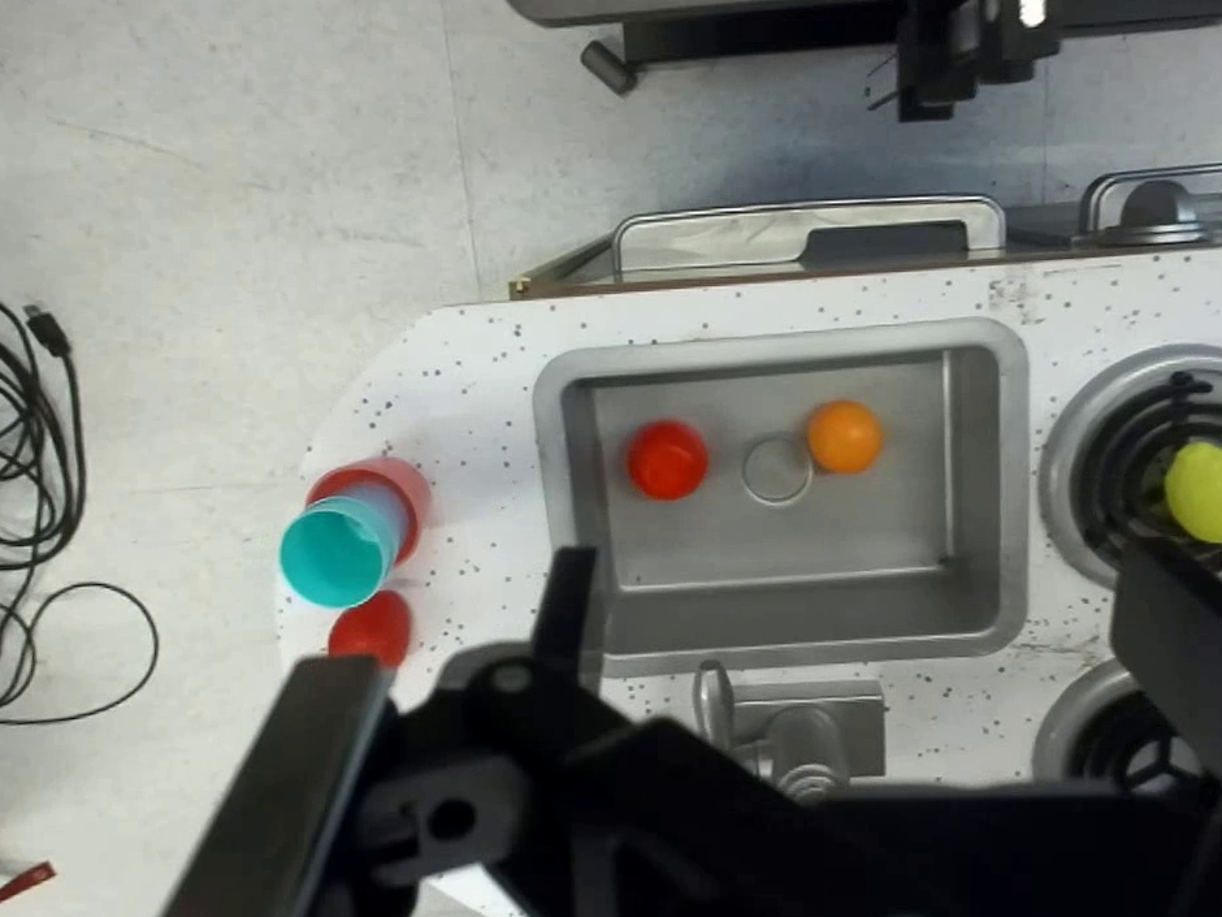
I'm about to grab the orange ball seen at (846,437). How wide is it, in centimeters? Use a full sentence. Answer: The breadth of the orange ball seen at (846,437) is about 4.3 cm.
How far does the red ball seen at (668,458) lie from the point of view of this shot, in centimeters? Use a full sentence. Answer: From where the picture was taken, the red ball seen at (668,458) is about 53.5 cm away.
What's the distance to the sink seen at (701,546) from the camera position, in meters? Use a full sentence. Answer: The sink seen at (701,546) appears at a camera distance of 0.578 m.
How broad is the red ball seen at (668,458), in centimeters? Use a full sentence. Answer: The red ball seen at (668,458) measures 4.7 cm across.
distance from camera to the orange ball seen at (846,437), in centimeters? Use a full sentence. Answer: From where the picture was taken, the orange ball seen at (846,437) is about 53.0 cm away.
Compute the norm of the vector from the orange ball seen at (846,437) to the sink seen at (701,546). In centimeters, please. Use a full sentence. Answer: In the real scene, the orange ball seen at (846,437) and the sink seen at (701,546) are separated by 11.4 cm, point to point.
